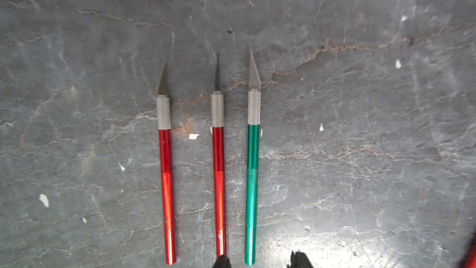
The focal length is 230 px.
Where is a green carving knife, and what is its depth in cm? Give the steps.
Pixel: (253, 75)
Opposite edges: (251, 265), (255, 61)
Span in pixels = sqrt((255 - 251)**2 + (265 - 61)**2) = 204 px
Actual span ~ 13.1 cm
Depth = focal length * actual span / span in pixels = 230 * 13.1 / 204 = 14.8 cm
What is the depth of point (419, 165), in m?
0.147
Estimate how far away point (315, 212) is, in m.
0.158
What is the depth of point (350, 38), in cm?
13.7
